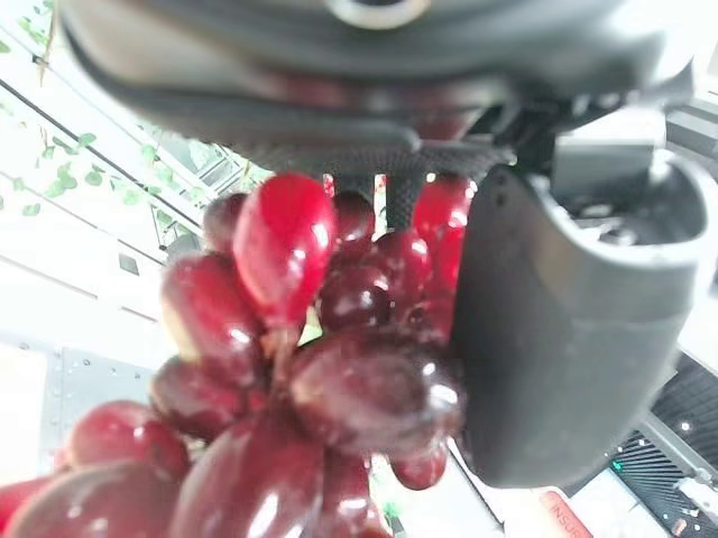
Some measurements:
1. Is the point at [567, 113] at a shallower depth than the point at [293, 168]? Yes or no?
Yes
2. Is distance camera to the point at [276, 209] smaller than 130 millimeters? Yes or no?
Yes
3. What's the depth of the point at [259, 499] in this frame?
Approximately 55 millimeters
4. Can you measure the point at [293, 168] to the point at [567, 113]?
Approximately 58 millimeters
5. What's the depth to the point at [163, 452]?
Approximately 64 millimeters
